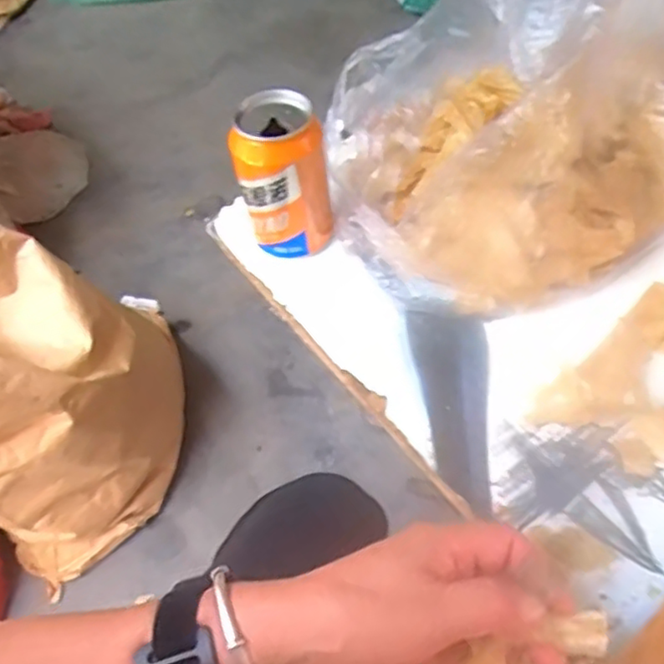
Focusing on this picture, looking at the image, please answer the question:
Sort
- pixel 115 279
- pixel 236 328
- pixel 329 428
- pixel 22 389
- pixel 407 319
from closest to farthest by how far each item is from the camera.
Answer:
pixel 407 319, pixel 22 389, pixel 329 428, pixel 236 328, pixel 115 279

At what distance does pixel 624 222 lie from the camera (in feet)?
1.536

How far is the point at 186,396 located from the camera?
3.547 feet

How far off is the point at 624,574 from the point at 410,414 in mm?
151

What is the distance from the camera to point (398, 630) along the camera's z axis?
0.270m

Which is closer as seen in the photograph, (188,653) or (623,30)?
(188,653)

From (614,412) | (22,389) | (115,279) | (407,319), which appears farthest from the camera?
(115,279)

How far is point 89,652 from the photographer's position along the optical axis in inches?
11.37

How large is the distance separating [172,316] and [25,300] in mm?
411

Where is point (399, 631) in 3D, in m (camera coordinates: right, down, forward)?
(0.028, 0.124, 0.270)

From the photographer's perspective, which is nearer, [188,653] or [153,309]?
[188,653]

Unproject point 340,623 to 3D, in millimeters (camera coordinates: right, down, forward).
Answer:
(4, 122, 273)

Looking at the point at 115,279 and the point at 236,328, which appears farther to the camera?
the point at 115,279

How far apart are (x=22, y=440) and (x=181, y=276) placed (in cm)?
61.7

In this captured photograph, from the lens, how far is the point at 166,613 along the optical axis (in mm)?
295

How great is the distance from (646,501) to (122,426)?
60.3 centimetres

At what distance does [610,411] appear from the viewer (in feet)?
1.355

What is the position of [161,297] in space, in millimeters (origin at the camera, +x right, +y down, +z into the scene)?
(-325, -66, 1249)

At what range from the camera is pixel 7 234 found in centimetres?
78.4

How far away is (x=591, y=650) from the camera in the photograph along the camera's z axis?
0.932ft

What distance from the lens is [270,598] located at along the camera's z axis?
28.8cm

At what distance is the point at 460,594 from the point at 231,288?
980mm

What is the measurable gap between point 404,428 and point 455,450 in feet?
0.114
